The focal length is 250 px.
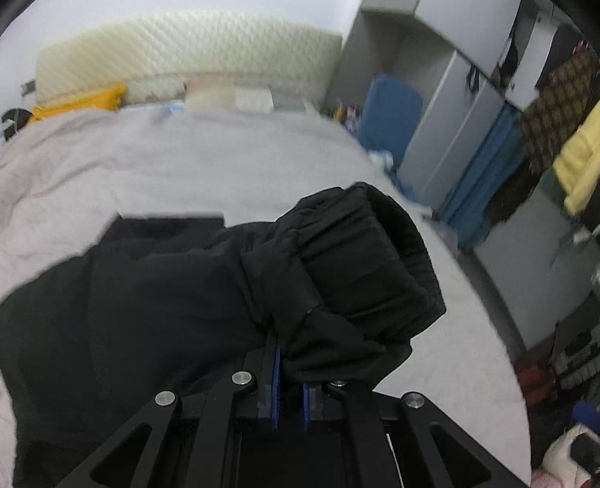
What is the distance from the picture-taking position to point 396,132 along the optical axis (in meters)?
1.152

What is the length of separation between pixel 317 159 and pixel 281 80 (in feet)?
2.455

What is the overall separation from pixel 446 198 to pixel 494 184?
1.477 feet

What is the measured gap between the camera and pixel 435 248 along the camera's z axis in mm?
667

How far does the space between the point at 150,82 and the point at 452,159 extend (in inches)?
75.24

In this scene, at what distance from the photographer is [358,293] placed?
0.087 meters

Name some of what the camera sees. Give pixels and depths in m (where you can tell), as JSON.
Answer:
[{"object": "cream quilted headboard", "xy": [182, 51]}, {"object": "grey wardrobe", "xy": [453, 116], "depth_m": 1.147}, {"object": "black padded jacket", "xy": [142, 306]}, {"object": "pale grey bedcover", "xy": [154, 160], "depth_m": 0.583}]

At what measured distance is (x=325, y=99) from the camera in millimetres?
1358

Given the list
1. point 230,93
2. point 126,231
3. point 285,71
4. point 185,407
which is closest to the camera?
point 185,407

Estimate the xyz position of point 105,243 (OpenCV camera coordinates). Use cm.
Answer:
(-31.0, -0.8, 31.0)

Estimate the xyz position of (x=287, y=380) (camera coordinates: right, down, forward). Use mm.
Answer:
(-4, 50, 82)

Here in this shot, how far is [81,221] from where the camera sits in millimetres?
395

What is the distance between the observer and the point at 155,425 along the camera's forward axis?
0.047 meters

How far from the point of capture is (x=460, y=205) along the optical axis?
1.720m

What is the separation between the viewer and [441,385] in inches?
14.08

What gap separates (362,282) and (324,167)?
743 millimetres

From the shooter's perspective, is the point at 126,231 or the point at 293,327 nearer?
the point at 293,327
